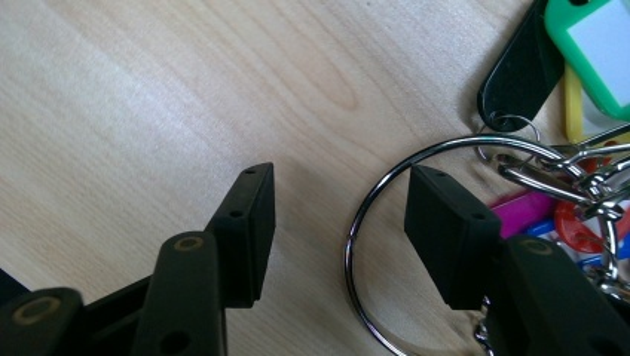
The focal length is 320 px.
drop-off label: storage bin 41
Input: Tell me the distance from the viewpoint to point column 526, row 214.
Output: Somewhere near 10.8 cm.
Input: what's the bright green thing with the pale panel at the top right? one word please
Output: tag
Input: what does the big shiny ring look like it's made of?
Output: it looks like it's made of metal.
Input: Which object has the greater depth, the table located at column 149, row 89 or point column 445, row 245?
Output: I'd go with the table located at column 149, row 89.
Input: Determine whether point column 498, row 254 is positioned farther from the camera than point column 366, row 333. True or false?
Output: False
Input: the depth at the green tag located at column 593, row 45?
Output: Estimated at 9.4 cm.
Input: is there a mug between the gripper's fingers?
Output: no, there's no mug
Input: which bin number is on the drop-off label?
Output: bin 41
